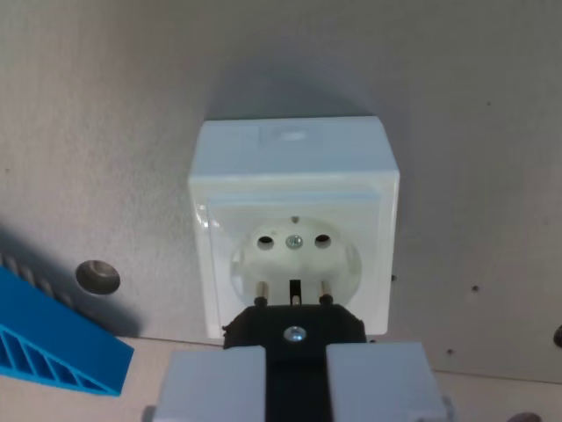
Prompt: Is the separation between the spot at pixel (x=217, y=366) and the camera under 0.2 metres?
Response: Yes

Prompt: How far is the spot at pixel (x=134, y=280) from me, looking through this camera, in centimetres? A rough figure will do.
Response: 23

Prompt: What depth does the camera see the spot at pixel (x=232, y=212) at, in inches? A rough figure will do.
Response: 7

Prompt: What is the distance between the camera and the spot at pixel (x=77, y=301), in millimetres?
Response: 240

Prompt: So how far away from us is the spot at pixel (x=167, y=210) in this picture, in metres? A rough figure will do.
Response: 0.22

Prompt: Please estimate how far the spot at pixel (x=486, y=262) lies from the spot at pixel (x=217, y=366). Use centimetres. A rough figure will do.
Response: 16

